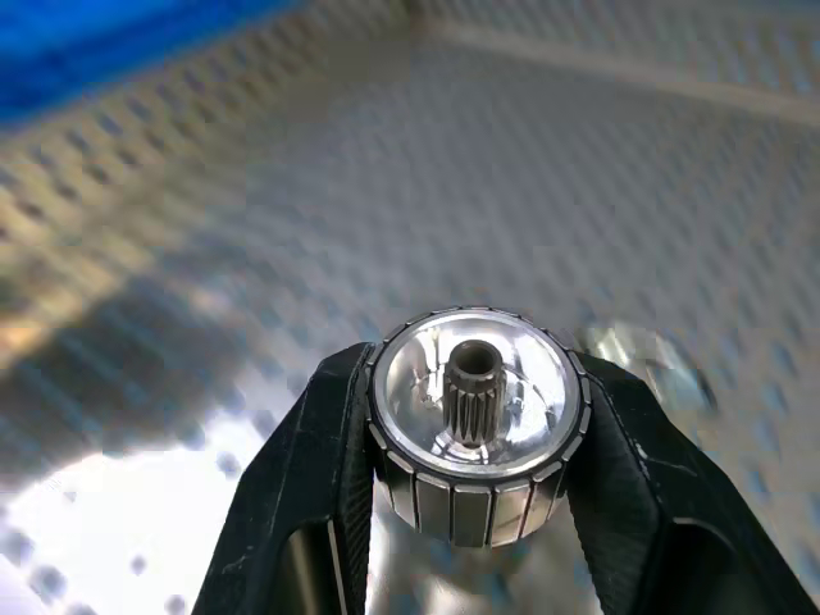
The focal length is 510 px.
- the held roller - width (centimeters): 3.3
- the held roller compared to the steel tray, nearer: held roller
